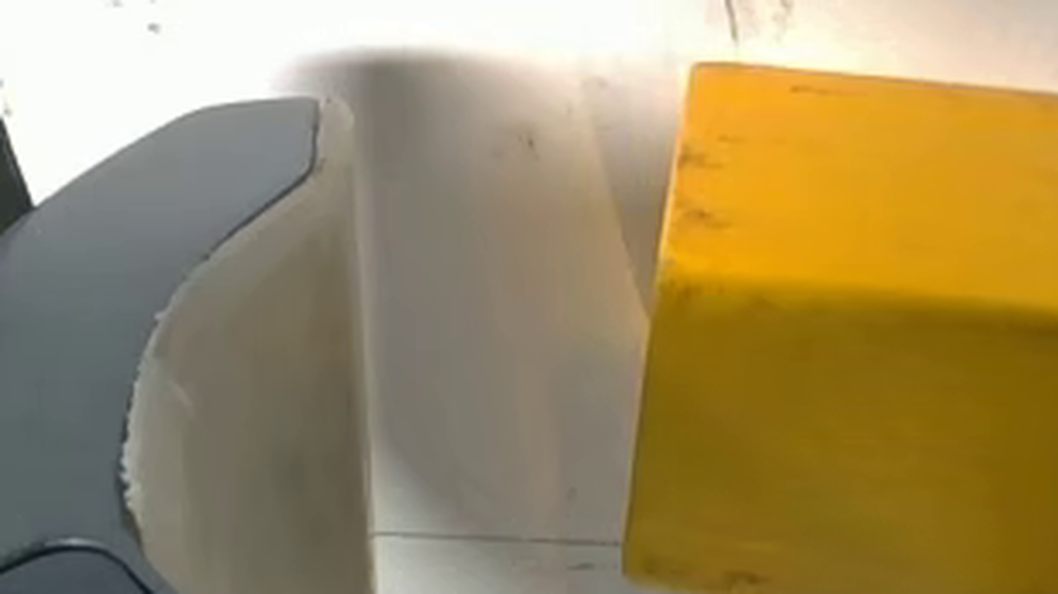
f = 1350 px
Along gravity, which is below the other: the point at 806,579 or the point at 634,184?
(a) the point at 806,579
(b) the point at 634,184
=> b
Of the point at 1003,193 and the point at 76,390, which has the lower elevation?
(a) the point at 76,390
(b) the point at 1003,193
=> b
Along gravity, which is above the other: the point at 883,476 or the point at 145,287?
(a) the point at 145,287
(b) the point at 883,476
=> a
